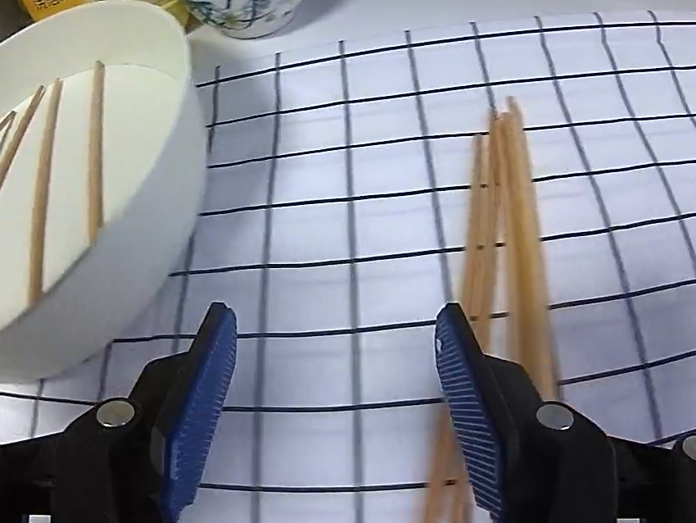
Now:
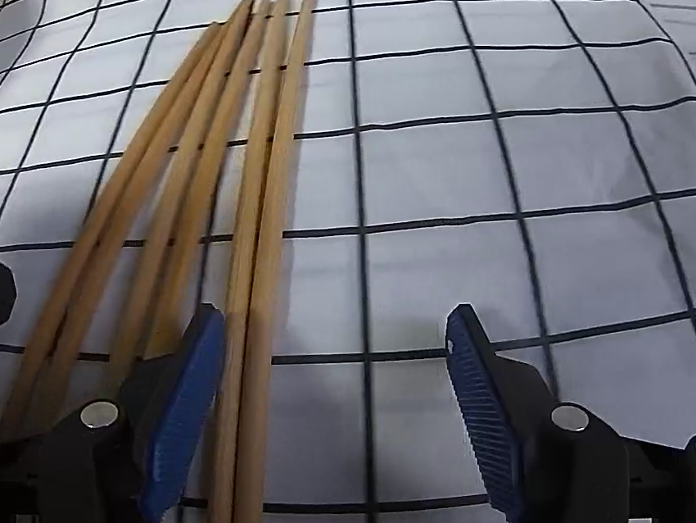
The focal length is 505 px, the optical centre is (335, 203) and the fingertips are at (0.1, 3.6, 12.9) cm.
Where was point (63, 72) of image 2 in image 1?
[350, 168]
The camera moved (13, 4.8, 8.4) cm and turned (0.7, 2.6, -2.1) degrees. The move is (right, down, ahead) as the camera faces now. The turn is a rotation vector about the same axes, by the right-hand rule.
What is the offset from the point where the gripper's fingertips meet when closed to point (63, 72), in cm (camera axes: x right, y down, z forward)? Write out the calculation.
Same point in image 1: (350, 168)
Lens distortion: too large to triangulate
Depth by eye ≈ 21.7 cm
Right of the camera ≈ -13.4 cm
Down from the camera ≈ -6.4 cm
Offset = (right, down, depth) − fingertips = (-13.4, -6.4, 21.7) − (0.1, 3.6, 12.9) = (-13.5, -10.0, 8.8) cm
Between the fingers? no
